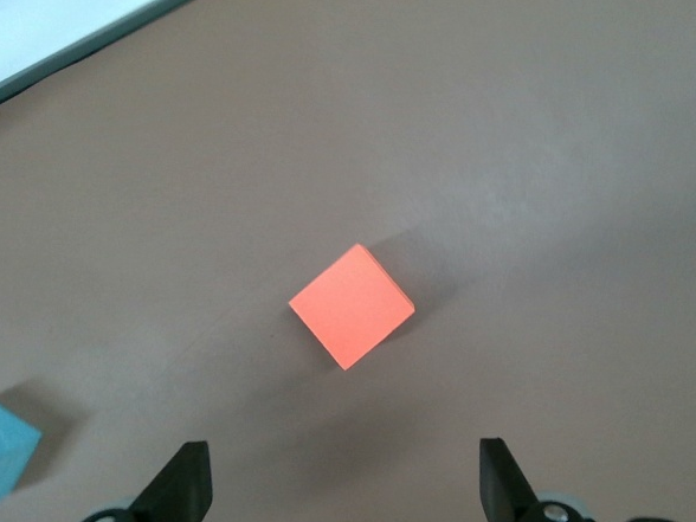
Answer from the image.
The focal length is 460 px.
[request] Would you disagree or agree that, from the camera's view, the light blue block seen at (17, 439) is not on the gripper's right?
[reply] agree
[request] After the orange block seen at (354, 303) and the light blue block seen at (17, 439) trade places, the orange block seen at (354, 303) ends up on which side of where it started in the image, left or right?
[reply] left
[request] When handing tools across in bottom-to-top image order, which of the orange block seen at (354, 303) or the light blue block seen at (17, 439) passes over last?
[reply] the orange block
